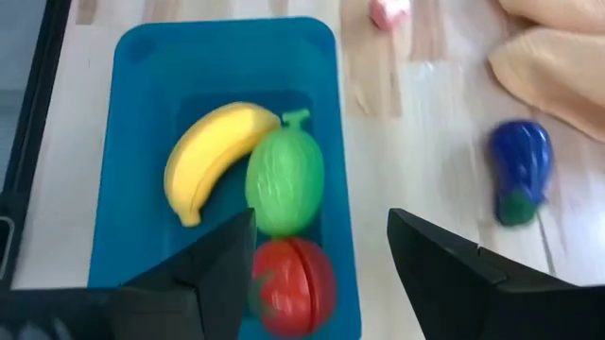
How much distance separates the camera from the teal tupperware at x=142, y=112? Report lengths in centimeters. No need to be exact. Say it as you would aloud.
Nineteen centimetres.

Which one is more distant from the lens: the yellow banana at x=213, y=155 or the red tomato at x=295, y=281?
The yellow banana.

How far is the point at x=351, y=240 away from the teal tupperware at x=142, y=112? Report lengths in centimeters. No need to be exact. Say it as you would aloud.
Fifteen centimetres.

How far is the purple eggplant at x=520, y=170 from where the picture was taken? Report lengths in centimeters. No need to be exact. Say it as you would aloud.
Twenty centimetres.

